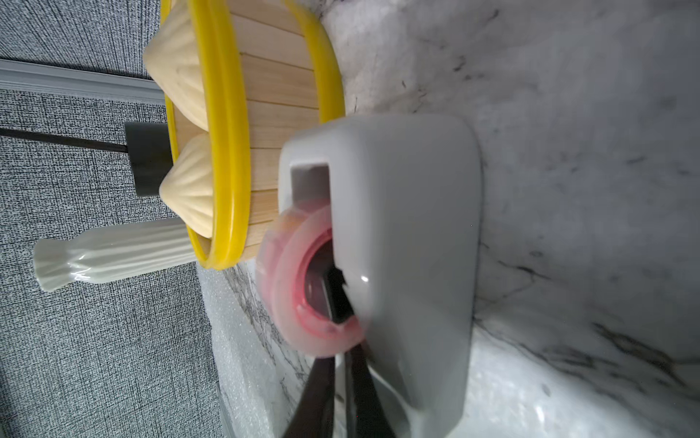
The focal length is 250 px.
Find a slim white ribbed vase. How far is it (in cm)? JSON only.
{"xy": [113, 250], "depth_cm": 26.6}
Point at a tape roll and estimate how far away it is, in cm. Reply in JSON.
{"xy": [287, 266], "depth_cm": 6.5}
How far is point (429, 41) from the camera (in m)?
0.081
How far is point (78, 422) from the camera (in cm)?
54.1
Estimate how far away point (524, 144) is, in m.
0.066
